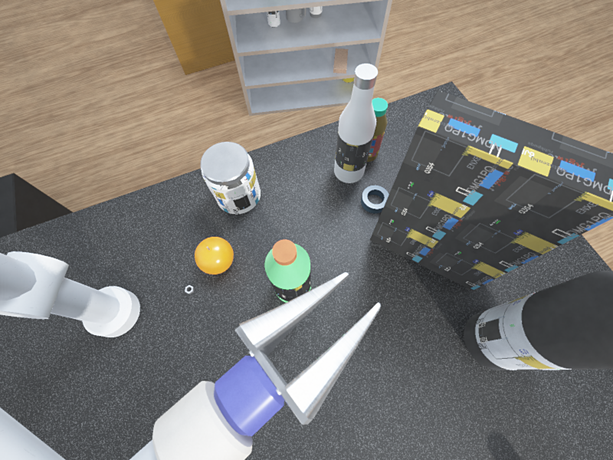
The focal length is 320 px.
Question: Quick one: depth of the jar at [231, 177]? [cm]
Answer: 51

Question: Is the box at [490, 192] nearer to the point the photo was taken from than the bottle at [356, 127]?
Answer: Yes

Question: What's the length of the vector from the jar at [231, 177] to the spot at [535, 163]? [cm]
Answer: 39

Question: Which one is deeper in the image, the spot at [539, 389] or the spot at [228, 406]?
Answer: spot at [539, 389]

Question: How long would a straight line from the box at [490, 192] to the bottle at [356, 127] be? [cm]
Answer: 23

